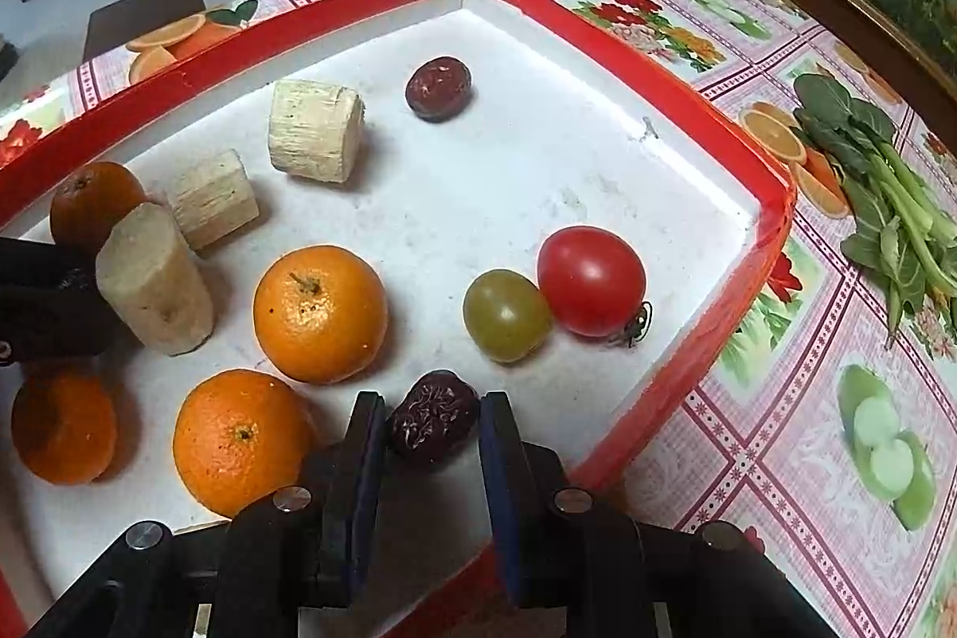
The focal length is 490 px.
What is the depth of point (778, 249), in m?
0.132
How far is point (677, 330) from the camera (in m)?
0.146
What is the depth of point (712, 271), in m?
0.160
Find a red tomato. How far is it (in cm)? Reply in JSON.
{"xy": [591, 280], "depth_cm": 12.5}
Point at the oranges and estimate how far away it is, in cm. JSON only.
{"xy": [321, 312], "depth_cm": 11.2}
